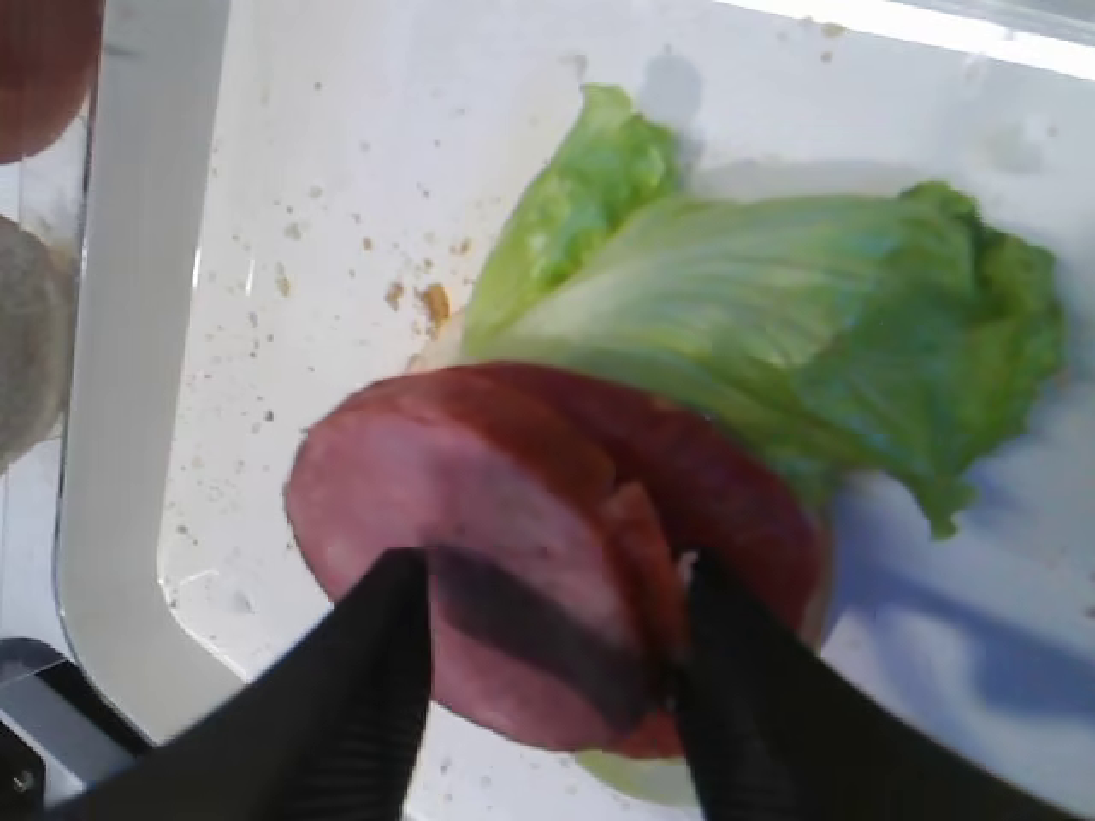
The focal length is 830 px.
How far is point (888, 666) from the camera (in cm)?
14.0
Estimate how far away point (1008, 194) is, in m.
0.119
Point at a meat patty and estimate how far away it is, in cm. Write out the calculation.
Pixel: (447, 532)
Endpoints: (344, 402), (653, 705)
Size in pixels = sqrt((653 - 344)**2 + (705 - 402)**2) = 433 px
Real size ~ 5.7 cm
Depth = focal length * real size / size in pixels = 830 * 5.7 / 433 = 10.9 cm
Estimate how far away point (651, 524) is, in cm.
10.3
